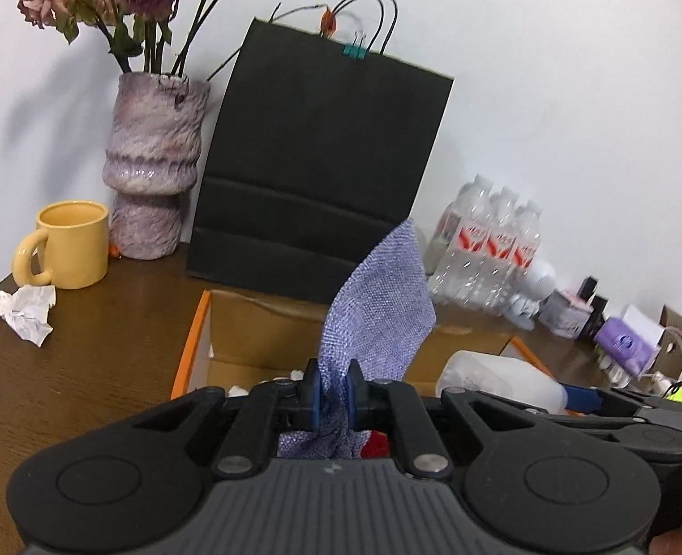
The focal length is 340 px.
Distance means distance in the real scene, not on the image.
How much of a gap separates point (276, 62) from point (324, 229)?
0.21 m

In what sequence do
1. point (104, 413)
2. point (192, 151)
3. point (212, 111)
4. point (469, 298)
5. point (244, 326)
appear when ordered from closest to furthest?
point (104, 413) < point (244, 326) < point (192, 151) < point (212, 111) < point (469, 298)

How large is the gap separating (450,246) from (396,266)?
39.3cm

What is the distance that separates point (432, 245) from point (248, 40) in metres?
0.41

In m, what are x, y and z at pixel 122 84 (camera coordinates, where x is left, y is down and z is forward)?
(0.257, -0.232, 0.285)

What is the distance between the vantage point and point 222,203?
0.37m

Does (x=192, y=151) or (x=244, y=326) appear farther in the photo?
(x=192, y=151)

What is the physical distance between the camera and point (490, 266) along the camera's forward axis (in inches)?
21.43

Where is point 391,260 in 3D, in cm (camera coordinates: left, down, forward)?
(-2.3, -0.8, 15.1)

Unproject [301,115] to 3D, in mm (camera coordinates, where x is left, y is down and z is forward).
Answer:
(44, -184, 349)

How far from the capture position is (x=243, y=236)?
0.39 m

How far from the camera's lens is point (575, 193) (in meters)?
0.56

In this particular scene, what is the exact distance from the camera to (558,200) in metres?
0.56

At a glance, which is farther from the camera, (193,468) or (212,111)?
(212,111)

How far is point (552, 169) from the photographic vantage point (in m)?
0.53

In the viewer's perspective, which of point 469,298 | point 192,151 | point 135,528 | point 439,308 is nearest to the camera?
point 135,528

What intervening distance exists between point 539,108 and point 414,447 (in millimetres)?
634

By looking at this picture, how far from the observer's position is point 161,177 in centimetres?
34.4

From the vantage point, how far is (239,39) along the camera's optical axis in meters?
0.38

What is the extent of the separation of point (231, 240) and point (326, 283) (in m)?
0.13

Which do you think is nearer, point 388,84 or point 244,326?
point 244,326

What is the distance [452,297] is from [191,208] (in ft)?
1.51

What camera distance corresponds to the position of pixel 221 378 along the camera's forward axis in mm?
265
